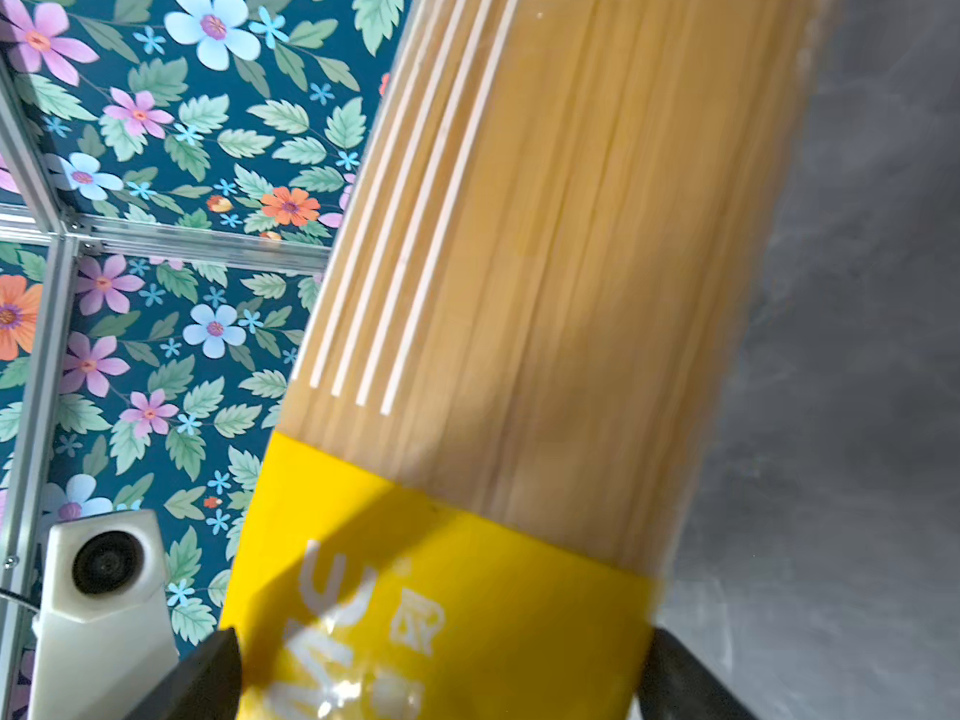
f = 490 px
Input: how to center the jaws on the yellow wrap @ (443, 647)? left or right, up or down, how much
A: right by 2 millimetres, down by 20 millimetres
B: right by 2 millimetres, up by 20 millimetres
Output: B: right by 2 millimetres, up by 20 millimetres
